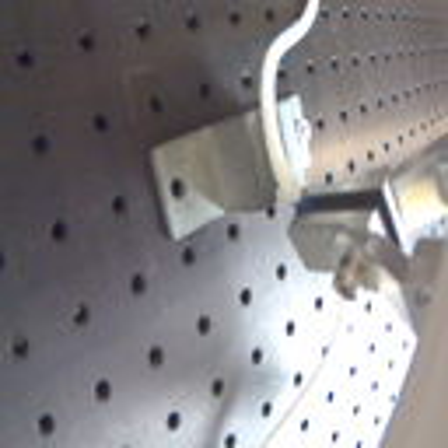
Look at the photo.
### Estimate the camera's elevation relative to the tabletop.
13.5cm

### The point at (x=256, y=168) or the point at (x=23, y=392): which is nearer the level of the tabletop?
the point at (x=23, y=392)

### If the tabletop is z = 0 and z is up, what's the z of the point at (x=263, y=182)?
2.9cm

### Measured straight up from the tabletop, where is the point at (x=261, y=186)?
2.9cm

